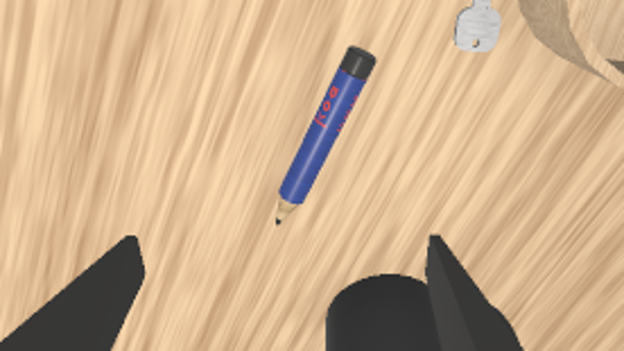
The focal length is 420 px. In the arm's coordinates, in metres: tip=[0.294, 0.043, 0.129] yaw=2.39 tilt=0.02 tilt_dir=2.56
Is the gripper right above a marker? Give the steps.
Marker: pixel (324, 127)
Spot straight below the gripper: (302, 129)
Gap right in the picture ≈ 0.012 m
Gap up in the picture ≈ 0.007 m
Picture right, in the arm's axes = (cos(yaw), sin(yaw)) = (cos(2.39), sin(2.39)) = (-0.731, 0.683)
Picture up, in the arm's axes = (-sin(yaw), cos(yaw)) = (-0.683, -0.731)
Move = gap right * picture right + gap up * picture up = 0.012 * (-0.731, 0.683) + 0.007 * (-0.683, -0.731) = (-0.014, 0.003) m
Target = tip + move = (0.294, 0.043) + (-0.014, 0.003) = (0.280, 0.046) m
Length of the move = sqrt((-0.014)^2 + 0.003^2) = 0.014 m
Lined up (within 0.02 m)? 0.014 < 0.02, so yes
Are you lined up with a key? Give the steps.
Key: pixel (480, 12)
Spot straight below the gripper: (302, 129)
Gap right in the picture ≈ 0.088 m
Gap up in the picture ≈ 0.063 m
Picture right, in the arm's axes = (cos(yaw), sin(yaw)) = (cos(2.39), sin(2.39)) = (-0.731, 0.683)
Picture up, in the arm's axes = (-sin(yaw), cos(yaw)) = (-0.683, -0.731)
Move = gap right * picture right + gap up * picture up = 0.088 * (-0.731, 0.683) + 0.063 * (-0.683, -0.731) = (-0.107, 0.014) m
Target = tip + move = (0.294, 0.043) + (-0.107, 0.014) = (0.187, 0.057) m
Length of the move = sqrt((-0.107)^2 + 0.014^2) = 0.108 m
Lined up (within 0.02 m)? 0.108 >= 0.02, so no
